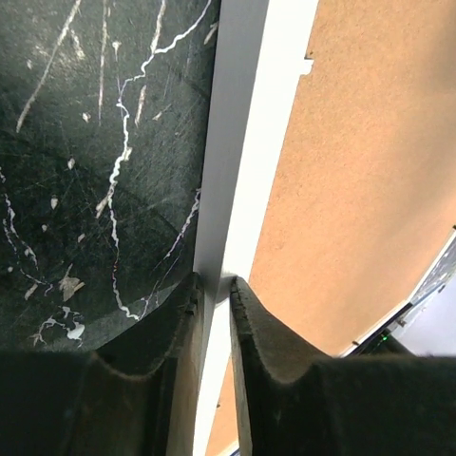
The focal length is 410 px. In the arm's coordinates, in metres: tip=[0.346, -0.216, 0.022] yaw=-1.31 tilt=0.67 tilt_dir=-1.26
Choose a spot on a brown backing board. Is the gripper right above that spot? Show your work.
Brown backing board: at (436, 71)
Going straight down, the gripper lands at: (214, 281)
Gap right in the image ≈ 0.122 m
Gap up in the image ≈ 0.041 m
Image right, in the arm's axes = (cos(yaw), sin(yaw)) = (cos(-1.31), sin(-1.31)) = (0.258, -0.966)
Image up, in the arm's axes = (-sin(yaw), cos(yaw)) = (0.966, 0.258)
Move = gap right * image right + gap up * image up = 0.122 * (0.258, -0.966) + 0.041 * (0.966, 0.258) = (0.071, -0.107) m
Target = tip + move = (0.346, -0.216) + (0.071, -0.107) = (0.417, -0.323) m
Distance to move = sqrt(0.071^2 + (-0.107)^2) = 0.128 m
Lined up (within 0.02 m)? 0.128 >= 0.02, so no
